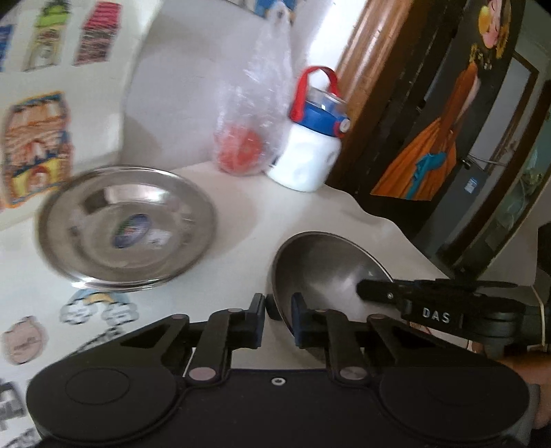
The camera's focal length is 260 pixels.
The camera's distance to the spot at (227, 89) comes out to 311 mm.
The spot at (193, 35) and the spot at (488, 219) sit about 2401 mm from each other.
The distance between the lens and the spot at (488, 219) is 1669 mm.
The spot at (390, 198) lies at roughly 886 mm from the camera.
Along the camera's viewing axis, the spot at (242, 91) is 270 mm out.
